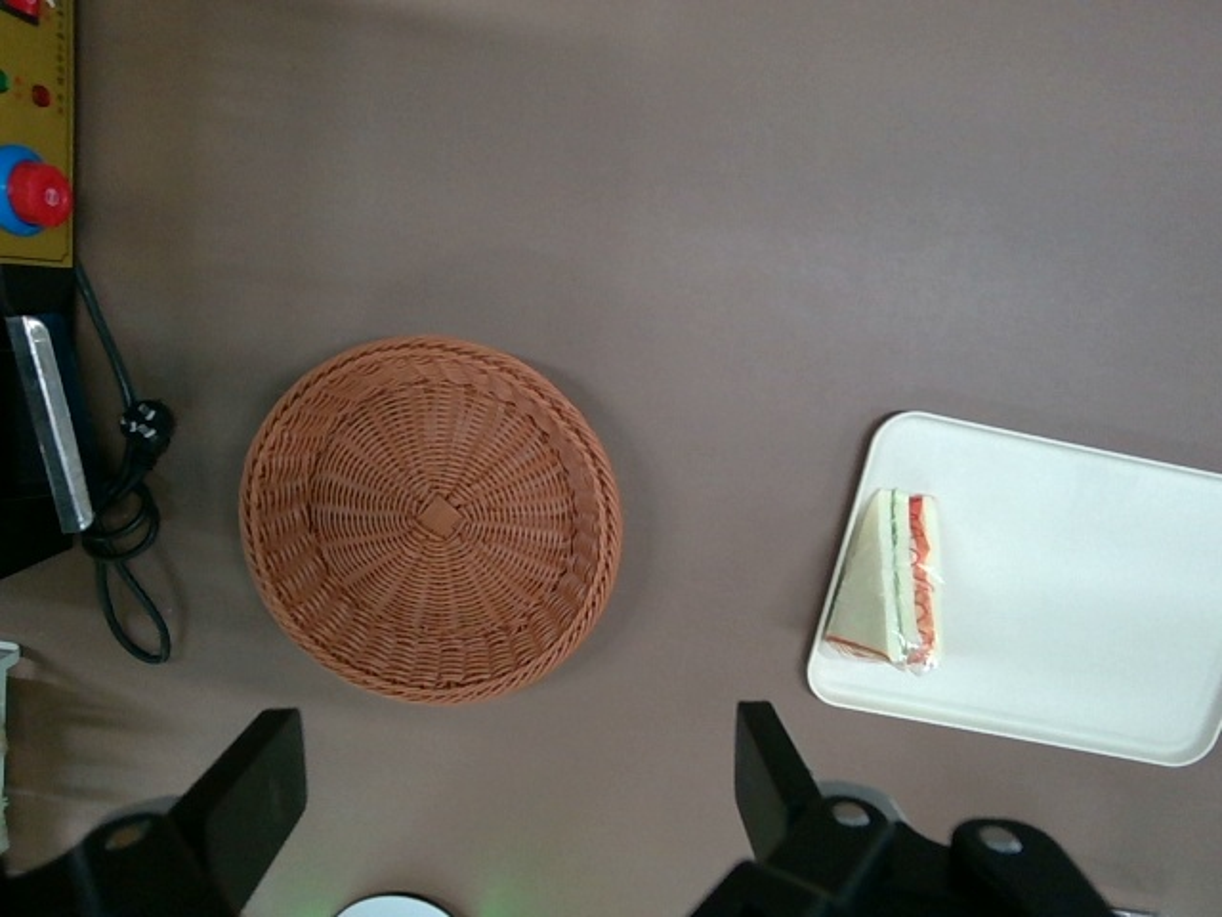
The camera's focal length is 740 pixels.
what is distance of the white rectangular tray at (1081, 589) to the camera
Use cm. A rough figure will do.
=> ~64 cm.
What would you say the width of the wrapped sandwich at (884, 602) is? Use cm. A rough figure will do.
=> ~7 cm.
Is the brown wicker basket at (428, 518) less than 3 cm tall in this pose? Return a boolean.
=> False
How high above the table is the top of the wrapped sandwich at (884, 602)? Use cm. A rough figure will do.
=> ~9 cm.
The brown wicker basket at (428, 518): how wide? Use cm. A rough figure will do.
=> ~29 cm.
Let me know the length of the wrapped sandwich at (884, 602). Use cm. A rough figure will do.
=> ~14 cm.
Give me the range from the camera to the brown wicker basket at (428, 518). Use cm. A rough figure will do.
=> ~61 cm.
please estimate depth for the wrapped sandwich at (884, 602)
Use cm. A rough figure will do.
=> ~57 cm.
